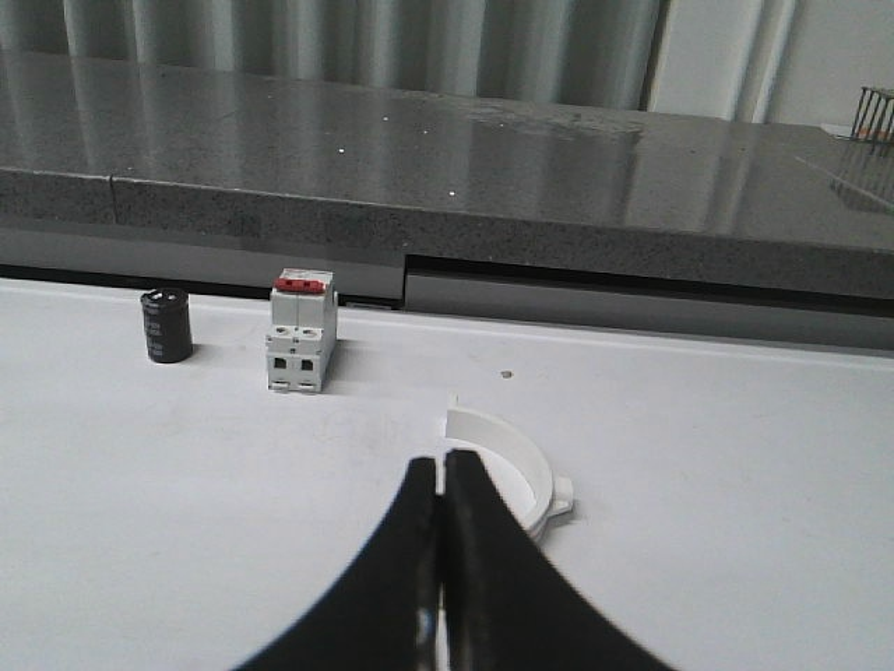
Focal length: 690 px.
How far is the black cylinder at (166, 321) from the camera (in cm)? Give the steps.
Real size ≈ 5.4 cm
Endpoints: (163, 288), (170, 363)
Size in the image = √((170 - 163)² + (363 - 288)²) = 75 px
Distance from the camera = focal length × real size / size in the image = 690 × 5.4 / 75 = 49.7 cm
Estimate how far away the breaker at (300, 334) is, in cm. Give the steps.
Real size ≈ 8.2 cm
Endpoints: (298, 390), (304, 270)
Size in the image = √((304 - 298)² + (390 - 270)²) = 120 px
Distance from the camera = focal length × real size / size in the image = 690 × 8.2 / 120 = 47.1 cm
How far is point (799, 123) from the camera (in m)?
1.099
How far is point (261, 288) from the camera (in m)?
0.585
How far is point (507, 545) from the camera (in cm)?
8.3
